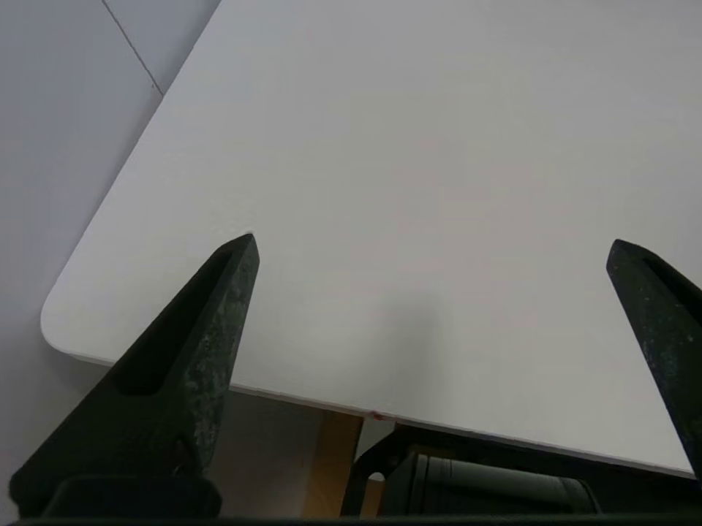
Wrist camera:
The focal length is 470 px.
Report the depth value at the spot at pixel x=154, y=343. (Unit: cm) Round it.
9 centimeters

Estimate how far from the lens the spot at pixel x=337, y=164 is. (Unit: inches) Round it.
12 inches

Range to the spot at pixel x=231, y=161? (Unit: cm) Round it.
32 centimeters

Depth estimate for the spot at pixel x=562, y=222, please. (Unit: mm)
258 millimeters

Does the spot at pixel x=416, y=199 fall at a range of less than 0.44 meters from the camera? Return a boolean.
True

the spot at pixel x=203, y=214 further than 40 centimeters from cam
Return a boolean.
False

